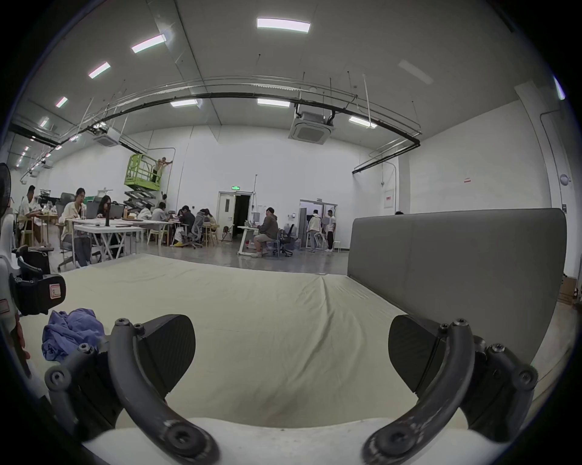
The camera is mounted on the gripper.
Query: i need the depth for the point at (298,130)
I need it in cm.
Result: 381.1
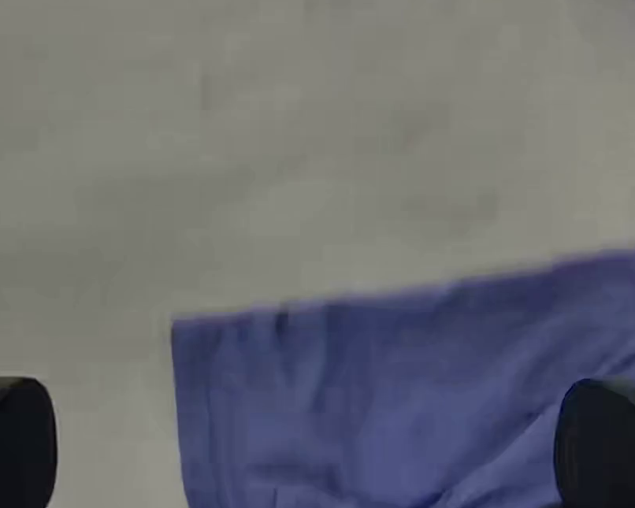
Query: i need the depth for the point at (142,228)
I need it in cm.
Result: 26.8
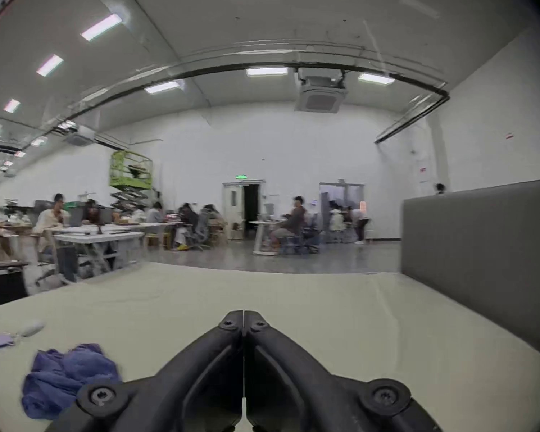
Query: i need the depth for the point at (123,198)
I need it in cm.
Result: 599.2
